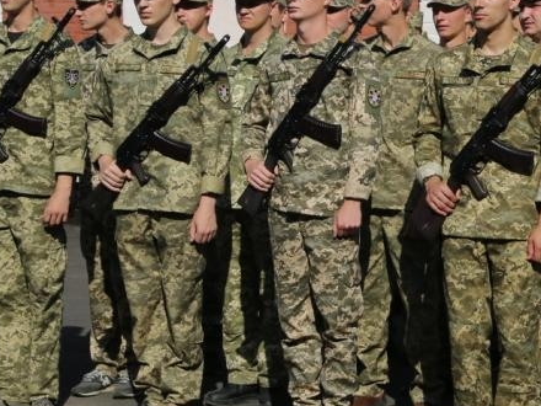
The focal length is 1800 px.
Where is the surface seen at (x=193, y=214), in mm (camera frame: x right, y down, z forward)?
(-368, 56, 8636)

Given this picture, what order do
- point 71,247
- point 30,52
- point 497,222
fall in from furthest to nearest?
1. point 71,247
2. point 30,52
3. point 497,222

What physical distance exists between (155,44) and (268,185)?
992mm

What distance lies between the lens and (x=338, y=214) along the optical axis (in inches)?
323

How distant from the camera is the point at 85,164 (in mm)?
9510

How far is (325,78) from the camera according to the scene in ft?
26.9

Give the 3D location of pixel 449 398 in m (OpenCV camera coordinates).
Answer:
(0.94, 1.02, 9.42)

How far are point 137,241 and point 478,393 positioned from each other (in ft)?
6.09

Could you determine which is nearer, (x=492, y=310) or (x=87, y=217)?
(x=492, y=310)

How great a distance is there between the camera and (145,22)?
894 centimetres

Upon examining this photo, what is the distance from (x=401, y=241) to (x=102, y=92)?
1.70 metres

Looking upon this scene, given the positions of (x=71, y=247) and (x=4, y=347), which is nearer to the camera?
(x=4, y=347)

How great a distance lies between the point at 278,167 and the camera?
837 cm

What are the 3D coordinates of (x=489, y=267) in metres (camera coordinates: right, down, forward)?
(0.96, 0.28, 7.87)

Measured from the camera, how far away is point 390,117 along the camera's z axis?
946 centimetres

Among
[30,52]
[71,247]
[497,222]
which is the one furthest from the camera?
[71,247]

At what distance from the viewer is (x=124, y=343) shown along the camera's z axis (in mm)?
9925

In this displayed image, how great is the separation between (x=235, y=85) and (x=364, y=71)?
2006 millimetres

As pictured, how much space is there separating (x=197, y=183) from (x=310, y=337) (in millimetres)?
931

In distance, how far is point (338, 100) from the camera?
828 centimetres

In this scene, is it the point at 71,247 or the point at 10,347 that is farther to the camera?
the point at 71,247

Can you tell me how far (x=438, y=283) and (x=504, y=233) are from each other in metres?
1.40

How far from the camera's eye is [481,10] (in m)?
7.86
